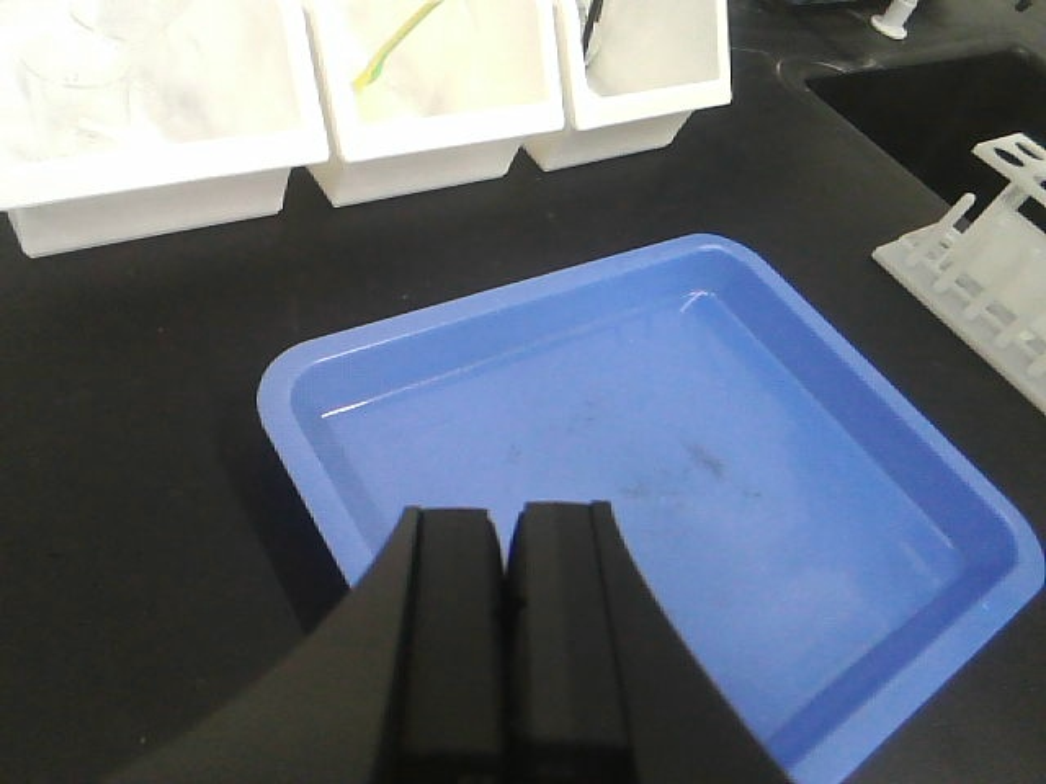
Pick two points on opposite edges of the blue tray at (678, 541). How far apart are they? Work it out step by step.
True size ~ 26.4 cm
Edges: (439, 306), (881, 740)
Size in the image = sqrt((881 - 439)**2 + (740 - 306)**2) = 619 px
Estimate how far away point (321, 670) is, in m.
0.07
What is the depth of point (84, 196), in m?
0.36
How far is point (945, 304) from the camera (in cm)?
58.2
